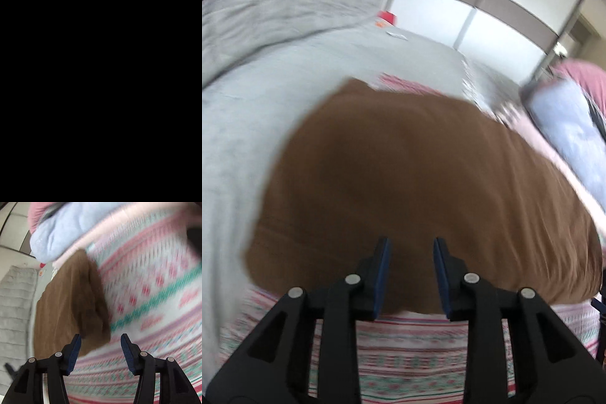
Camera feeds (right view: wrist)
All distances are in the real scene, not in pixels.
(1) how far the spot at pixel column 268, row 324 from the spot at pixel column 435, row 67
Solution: 0.759 m
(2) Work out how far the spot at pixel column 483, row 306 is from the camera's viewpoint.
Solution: 0.061 m
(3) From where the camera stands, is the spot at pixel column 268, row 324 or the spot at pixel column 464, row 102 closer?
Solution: The spot at pixel column 268, row 324
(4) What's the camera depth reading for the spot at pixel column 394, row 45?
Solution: 0.567 m
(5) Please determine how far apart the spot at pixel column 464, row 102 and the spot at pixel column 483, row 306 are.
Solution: 0.335 m
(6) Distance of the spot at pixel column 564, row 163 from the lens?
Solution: 0.404 m
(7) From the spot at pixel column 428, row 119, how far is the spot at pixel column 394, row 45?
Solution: 0.605 m
